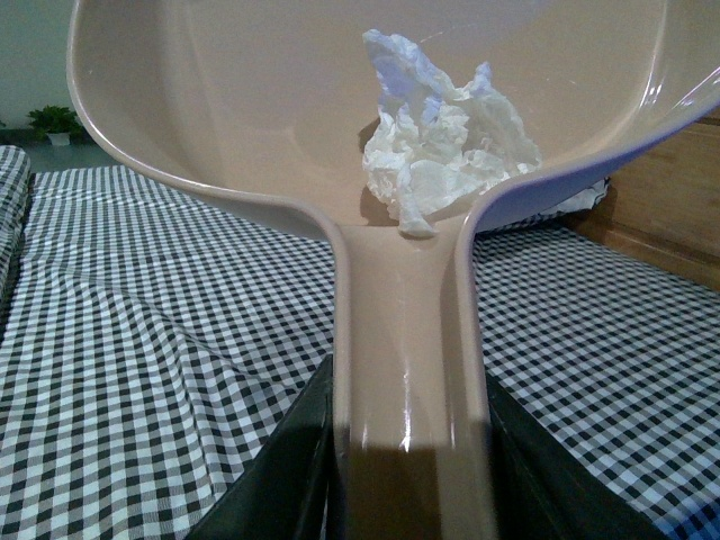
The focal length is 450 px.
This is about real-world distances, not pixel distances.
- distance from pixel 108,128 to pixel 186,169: 3 centimeters
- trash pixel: 441,145
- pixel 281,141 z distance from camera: 18 centimeters
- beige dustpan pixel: 259,102
